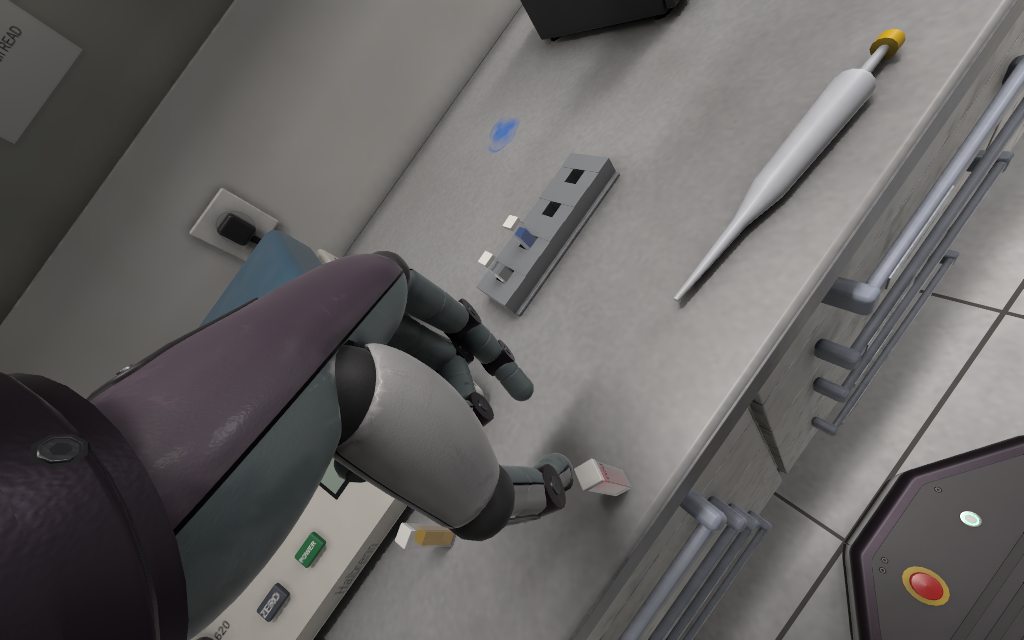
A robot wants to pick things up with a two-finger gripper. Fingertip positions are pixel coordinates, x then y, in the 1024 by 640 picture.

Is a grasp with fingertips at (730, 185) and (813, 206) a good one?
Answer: Yes

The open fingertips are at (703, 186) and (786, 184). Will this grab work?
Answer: No

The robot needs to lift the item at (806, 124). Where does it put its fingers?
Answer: [[736, 191], [798, 207]]

